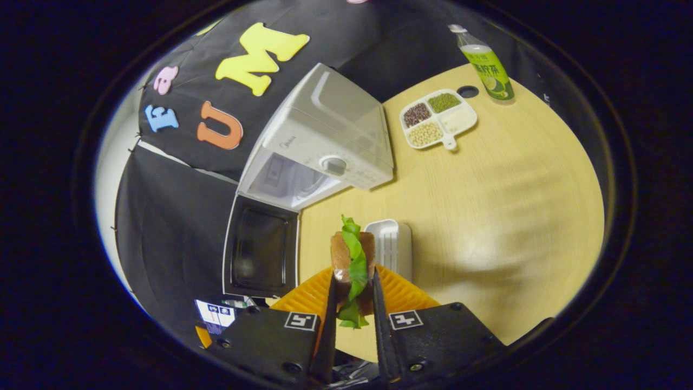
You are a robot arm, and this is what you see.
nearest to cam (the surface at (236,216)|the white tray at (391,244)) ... white tray at (391,244)
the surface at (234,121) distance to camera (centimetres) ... 60.6
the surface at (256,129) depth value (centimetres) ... 67.4
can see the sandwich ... Yes
